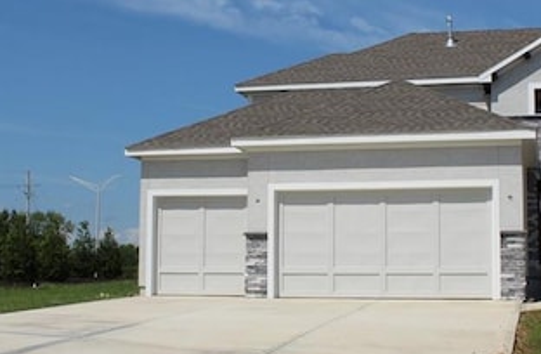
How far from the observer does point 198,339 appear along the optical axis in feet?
46.1

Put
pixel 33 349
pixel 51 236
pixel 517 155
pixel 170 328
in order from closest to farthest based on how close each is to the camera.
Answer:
pixel 33 349 < pixel 170 328 < pixel 517 155 < pixel 51 236

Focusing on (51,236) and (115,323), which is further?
(51,236)

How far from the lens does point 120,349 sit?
507 inches

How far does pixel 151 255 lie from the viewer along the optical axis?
2351cm

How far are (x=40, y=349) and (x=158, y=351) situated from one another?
1499 millimetres

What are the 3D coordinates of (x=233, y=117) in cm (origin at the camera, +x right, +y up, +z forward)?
(-95, 153, 2476)

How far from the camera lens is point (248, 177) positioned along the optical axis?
21829mm

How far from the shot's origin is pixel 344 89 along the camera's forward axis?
90.8ft

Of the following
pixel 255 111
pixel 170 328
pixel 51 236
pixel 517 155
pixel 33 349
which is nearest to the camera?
pixel 33 349

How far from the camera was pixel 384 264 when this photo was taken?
2061 cm

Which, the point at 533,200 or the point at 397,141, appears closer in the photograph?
the point at 397,141

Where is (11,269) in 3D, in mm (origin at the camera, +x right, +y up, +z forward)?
(-11494, -4095, 43453)

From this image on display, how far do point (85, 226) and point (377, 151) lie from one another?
5939cm

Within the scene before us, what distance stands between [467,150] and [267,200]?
4.43 m

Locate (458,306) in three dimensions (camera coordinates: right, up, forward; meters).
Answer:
(3.60, -2.46, 18.89)

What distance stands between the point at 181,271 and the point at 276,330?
8.72 metres

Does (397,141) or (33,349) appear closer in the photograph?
(33,349)

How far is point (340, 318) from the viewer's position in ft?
54.6

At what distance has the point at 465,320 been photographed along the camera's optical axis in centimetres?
1635

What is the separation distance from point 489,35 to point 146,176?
1285cm

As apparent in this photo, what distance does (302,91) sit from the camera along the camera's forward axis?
91.3 ft

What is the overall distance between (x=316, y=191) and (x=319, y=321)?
546 cm
